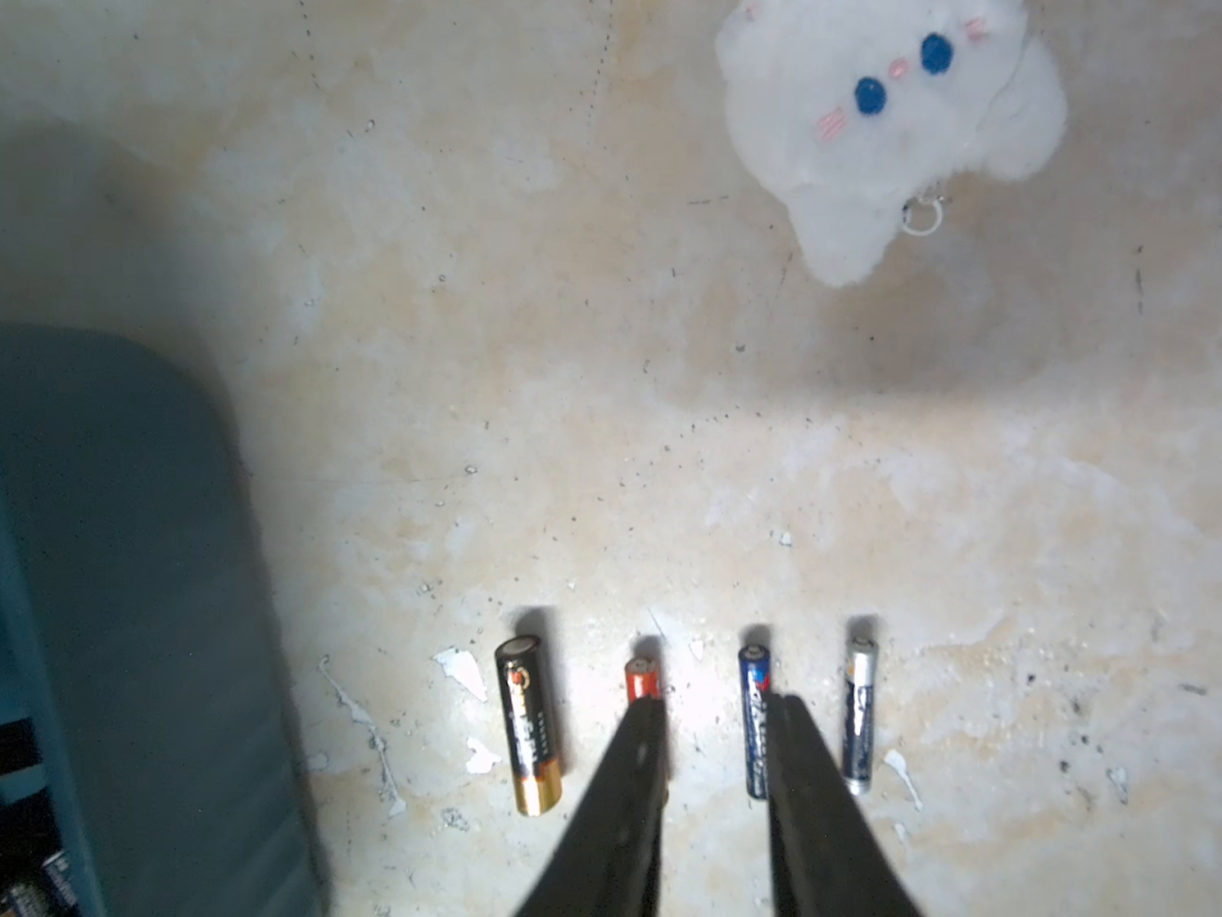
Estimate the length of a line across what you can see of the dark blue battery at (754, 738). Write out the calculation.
Real size: about 4.4 cm
Opposite edges: (754, 644), (754, 798)
Size in pixels = 798 - 644 = 154 px
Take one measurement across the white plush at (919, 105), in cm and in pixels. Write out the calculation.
Real size: about 7.5 cm
Opposite edges: (725, 110), (1064, 103)
Size in pixels = sqrt((1064 - 725)^2 + (110 - 103)^2) = 339 px
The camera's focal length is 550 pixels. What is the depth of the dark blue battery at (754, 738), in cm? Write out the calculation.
Distance from the camera = focal length * real size / size in pixels = 550 * 4.4 / 154 = 15.7 cm
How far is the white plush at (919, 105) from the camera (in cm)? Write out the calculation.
Distance from the camera = focal length * real size / size in pixels = 550 * 7.5 / 339 = 12.2 cm
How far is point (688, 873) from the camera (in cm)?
18.1
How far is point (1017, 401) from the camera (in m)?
0.16
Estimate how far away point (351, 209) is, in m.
0.17
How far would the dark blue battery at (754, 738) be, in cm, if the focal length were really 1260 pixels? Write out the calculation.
Distance from the camera = focal length * real size / size in pixels = 1260 * 4.4 / 154 = 36.0 cm
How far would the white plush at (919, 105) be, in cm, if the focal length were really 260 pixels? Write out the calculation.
Distance from the camera = focal length * real size / size in pixels = 260 * 7.5 / 339 = 5.8 cm
